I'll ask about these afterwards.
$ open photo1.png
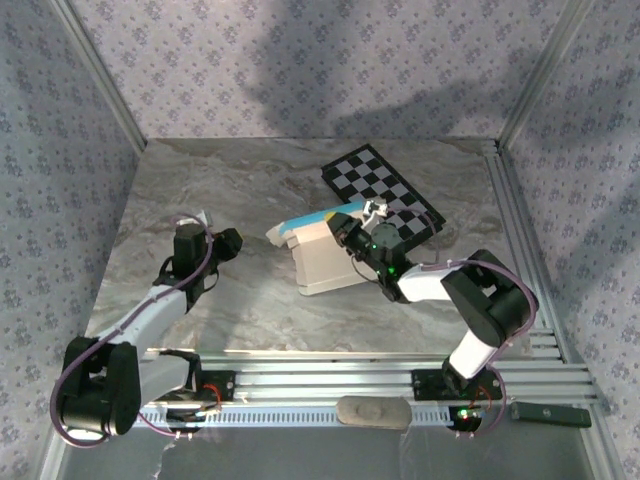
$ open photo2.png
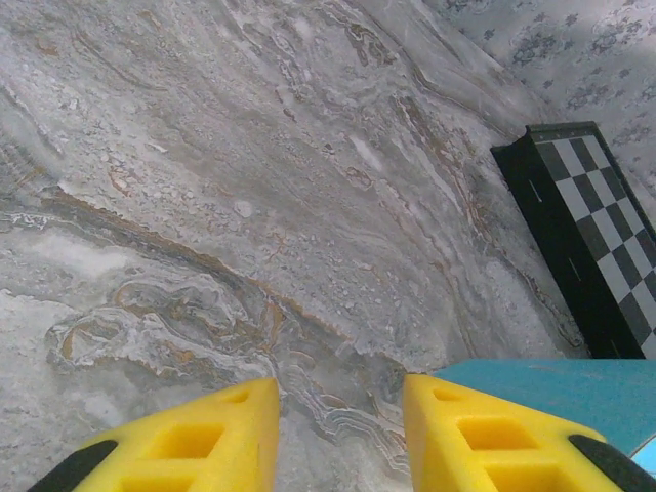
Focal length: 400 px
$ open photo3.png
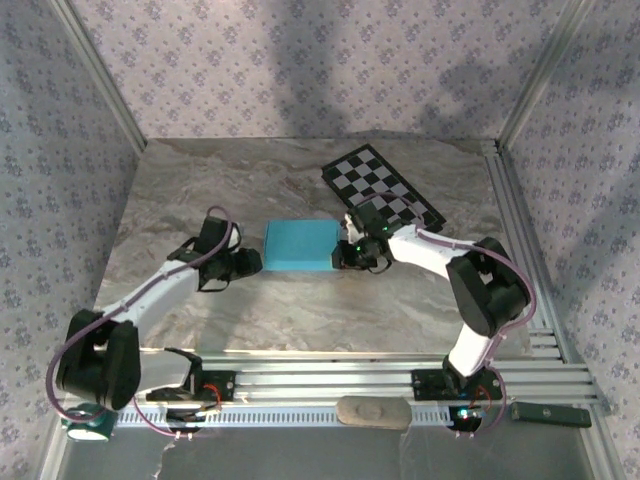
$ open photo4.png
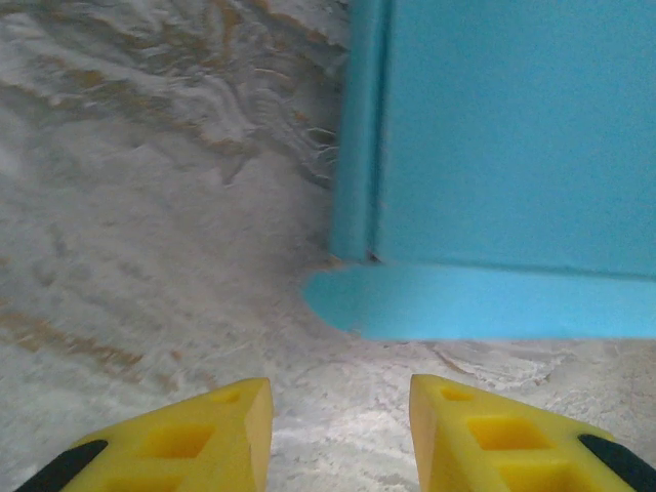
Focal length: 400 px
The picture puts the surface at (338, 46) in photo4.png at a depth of 0.16 m.
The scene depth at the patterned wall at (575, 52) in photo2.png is 0.48 m.
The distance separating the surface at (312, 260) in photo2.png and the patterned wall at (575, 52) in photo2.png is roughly 0.46 m.
